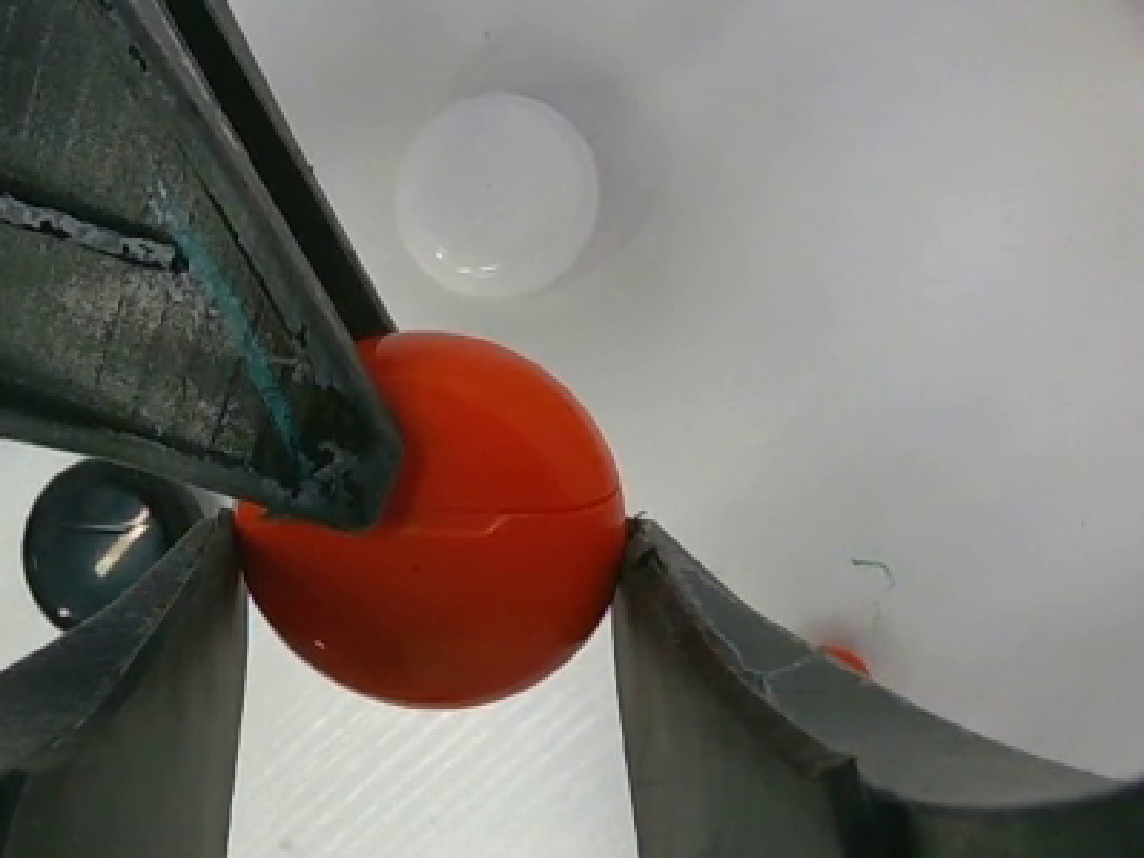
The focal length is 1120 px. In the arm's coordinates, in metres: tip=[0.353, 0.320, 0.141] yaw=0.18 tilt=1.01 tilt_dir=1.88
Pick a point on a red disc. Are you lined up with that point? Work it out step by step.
Red disc: at (480, 583)
Where the gripper would land if lowered vertically: (436, 540)
Gap right in the picture: about 0.009 m
Gap up in the picture: about -0.006 m
Picture right, in the arm's axes = (cos(yaw), sin(yaw)) = (cos(0.18), sin(0.18)) = (0.984, 0.179)
Picture up, in the arm's axes = (-sin(yaw), cos(yaw)) = (-0.179, 0.984)
Move = gap right * picture right + gap up * picture up = 0.009 * (0.984, 0.179) + (-0.006) * (-0.179, 0.984) = (0.010, -0.004) m
Target = tip + move = (0.353, 0.320) + (0.010, -0.004) = (0.363, 0.316) m
Length of the move = sqrt(0.010^2 + (-0.004)^2) = 0.011 m
Lined up (within 0.02 m)? 0.011 < 0.02, so yes
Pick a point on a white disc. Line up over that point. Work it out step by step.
White disc: at (497, 182)
Where the gripper would land if lowered vertically: (436, 540)
Gap right in the picture: about -0.008 m, after correcting for the viewing angle (in raw pixels, the point is right of the landing spot)
Gap up in the picture: about 0.082 m
Picture right, in the arm's axes = (cos(yaw), sin(yaw)) = (cos(0.18), sin(0.18)) = (0.984, 0.179)
Picture up, in the arm's axes = (-sin(yaw), cos(yaw)) = (-0.179, 0.984)
Move = gap right * picture right + gap up * picture up = -0.008 * (0.984, 0.179) + 0.082 * (-0.179, 0.984) = (-0.023, 0.079) m
Target = tip + move = (0.353, 0.320) + (-0.023, 0.079) = (0.330, 0.399) m
Length of the move = sqrt((-0.023)^2 + 0.079^2) = 0.082 m
Lined up before the move (within 0.02 m)? 0.082 >= 0.02, so no
